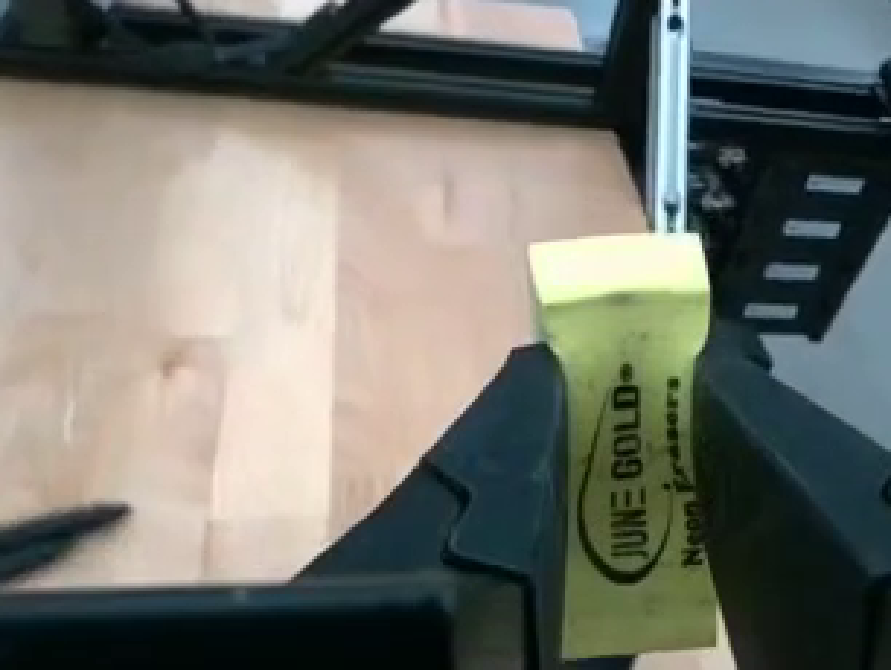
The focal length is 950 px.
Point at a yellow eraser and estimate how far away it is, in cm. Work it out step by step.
Pixel: (624, 286)
Edge pixels: (616, 238), (653, 647)
Size in pixels = sqrt((653 - 616)^2 + (647 - 238)^2) = 411 px
Real size ≈ 4.7 cm
Depth = focal length * real size / size in pixels = 950 * 4.7 / 411 = 10.9 cm
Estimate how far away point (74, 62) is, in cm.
56.1
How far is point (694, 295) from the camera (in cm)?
10.3
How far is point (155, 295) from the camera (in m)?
0.45
